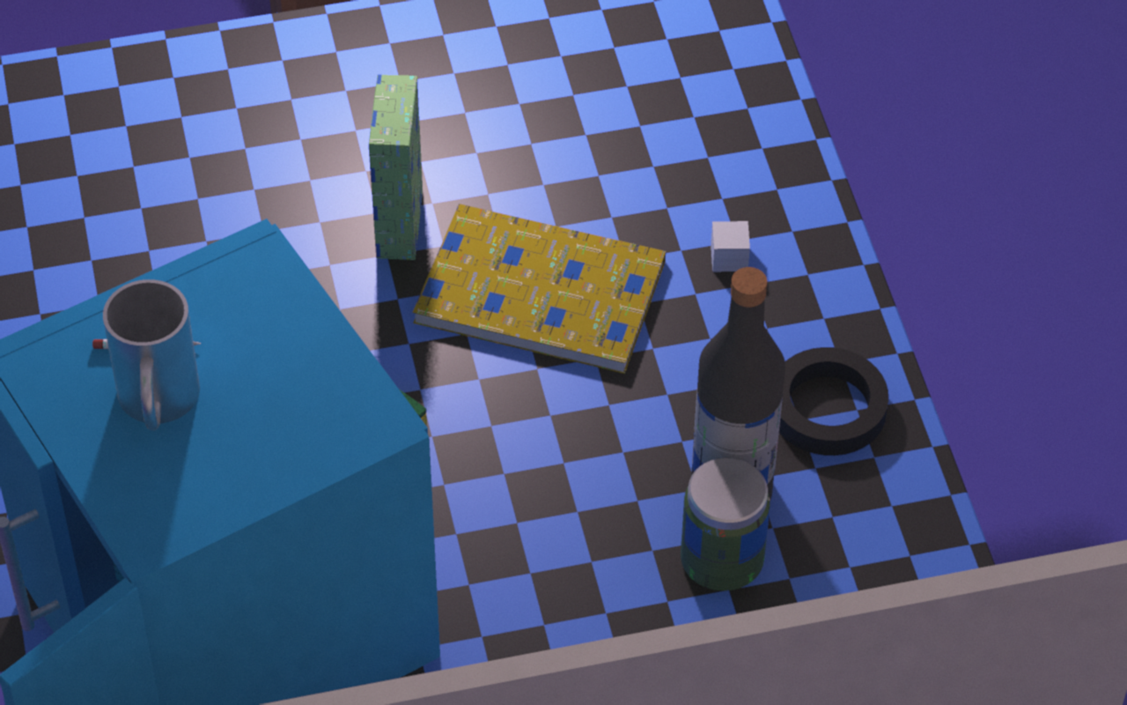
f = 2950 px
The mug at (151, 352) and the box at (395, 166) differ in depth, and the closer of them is the mug.
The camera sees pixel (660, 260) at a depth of 2.87 meters.
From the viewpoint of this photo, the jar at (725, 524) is 2.57 meters away.
